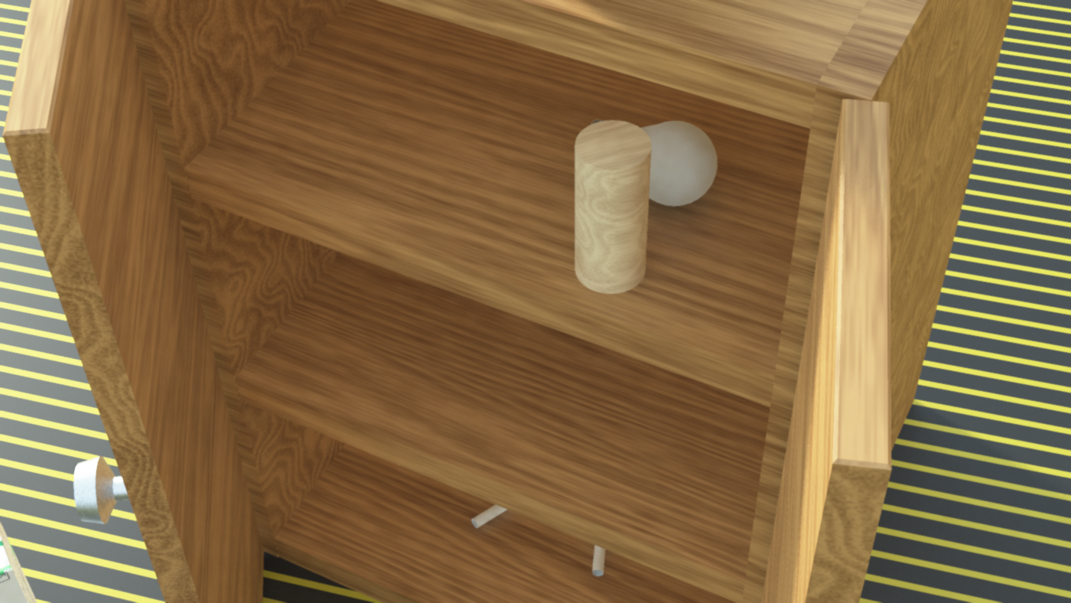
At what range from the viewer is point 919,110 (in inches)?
22.13

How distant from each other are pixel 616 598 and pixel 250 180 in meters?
0.317

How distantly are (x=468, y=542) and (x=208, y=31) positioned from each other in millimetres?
337

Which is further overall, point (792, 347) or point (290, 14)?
point (290, 14)

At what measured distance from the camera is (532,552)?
2.762 ft

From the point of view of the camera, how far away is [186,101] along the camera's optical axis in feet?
2.099

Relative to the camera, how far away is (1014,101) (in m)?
1.129

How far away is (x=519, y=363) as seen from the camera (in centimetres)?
75.6

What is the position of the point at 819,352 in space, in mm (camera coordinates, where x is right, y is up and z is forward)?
(84, -15, 455)

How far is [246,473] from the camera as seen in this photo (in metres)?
0.813

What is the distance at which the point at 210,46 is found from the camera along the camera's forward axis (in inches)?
25.31

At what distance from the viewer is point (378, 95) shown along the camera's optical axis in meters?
0.686

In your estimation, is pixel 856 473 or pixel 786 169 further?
pixel 786 169

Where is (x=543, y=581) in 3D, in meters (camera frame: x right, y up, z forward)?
(0.004, -0.151, 0.829)

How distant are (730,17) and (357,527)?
1.481ft

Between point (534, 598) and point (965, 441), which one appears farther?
point (965, 441)

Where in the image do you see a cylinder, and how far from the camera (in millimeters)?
(611,205), 565 millimeters

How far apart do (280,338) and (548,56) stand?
0.199 m
